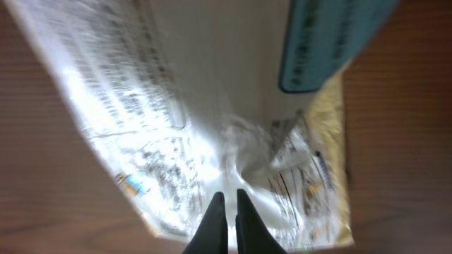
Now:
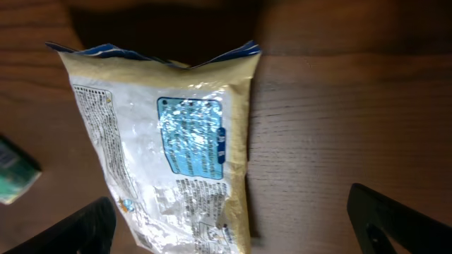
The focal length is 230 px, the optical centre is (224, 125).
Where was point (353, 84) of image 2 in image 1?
out of view
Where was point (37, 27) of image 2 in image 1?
out of view
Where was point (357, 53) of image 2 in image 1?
out of view
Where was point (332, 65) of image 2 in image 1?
out of view
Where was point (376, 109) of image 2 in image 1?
out of view
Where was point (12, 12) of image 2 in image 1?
out of view
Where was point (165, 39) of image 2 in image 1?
out of view
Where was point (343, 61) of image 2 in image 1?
out of view
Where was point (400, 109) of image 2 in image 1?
out of view
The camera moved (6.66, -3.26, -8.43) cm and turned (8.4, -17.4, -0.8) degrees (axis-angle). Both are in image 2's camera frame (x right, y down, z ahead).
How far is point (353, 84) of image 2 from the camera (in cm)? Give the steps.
In image 1: out of view, so can't triangulate
Depth ≈ 13.0 cm
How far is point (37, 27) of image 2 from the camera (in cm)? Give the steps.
In image 1: out of view, so can't triangulate
Depth ≈ 16.3 cm
